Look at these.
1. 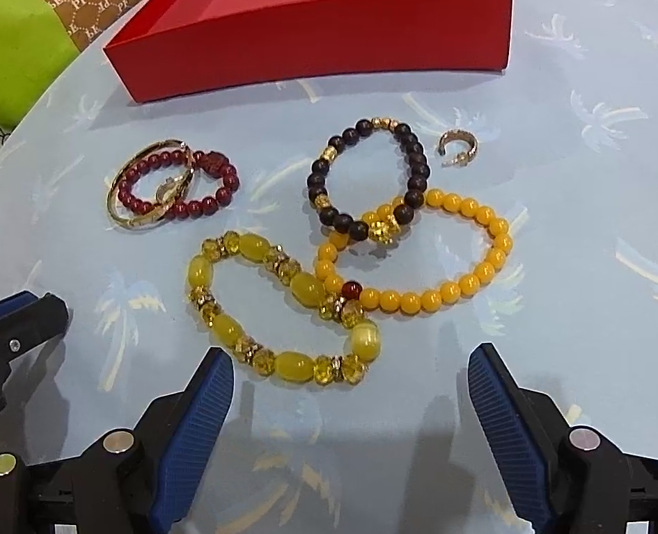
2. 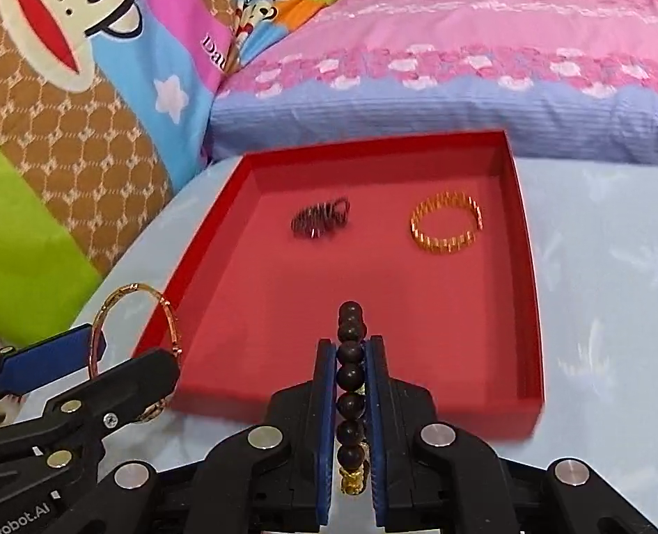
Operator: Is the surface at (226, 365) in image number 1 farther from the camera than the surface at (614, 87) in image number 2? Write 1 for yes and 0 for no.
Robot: 0
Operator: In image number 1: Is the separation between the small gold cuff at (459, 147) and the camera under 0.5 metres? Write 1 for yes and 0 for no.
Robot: 1
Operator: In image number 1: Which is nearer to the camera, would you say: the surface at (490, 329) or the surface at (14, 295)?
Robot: The surface at (490, 329).
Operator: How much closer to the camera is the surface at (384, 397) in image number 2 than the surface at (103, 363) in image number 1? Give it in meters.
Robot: 0.079 metres.
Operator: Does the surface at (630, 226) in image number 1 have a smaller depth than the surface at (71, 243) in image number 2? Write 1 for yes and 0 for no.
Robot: 1
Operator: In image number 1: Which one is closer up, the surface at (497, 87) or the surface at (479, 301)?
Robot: The surface at (479, 301).
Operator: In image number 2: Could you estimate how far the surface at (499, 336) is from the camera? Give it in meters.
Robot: Approx. 0.250 metres.
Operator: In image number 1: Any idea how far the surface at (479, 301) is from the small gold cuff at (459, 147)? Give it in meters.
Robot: Approx. 0.076 metres.
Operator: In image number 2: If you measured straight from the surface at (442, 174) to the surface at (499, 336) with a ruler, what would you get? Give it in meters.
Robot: Approx. 0.169 metres.
